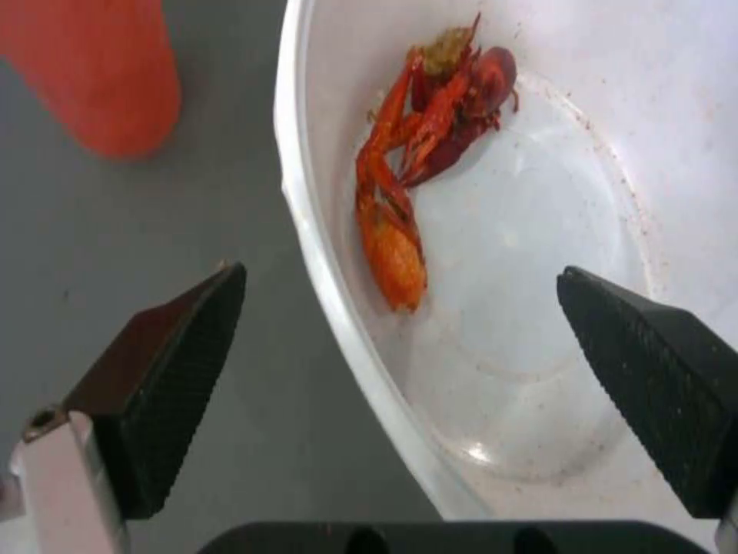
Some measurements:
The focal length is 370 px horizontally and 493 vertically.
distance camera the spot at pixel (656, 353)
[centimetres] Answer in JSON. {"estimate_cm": 8.1}
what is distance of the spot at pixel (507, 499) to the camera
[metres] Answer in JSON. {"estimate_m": 0.172}
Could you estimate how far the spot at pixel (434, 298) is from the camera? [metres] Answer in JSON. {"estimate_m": 0.198}
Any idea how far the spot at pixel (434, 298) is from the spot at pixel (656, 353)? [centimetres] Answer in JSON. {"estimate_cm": 12.0}
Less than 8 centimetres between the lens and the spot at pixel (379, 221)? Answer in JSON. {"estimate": false}
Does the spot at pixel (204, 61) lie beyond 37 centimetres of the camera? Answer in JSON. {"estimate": false}
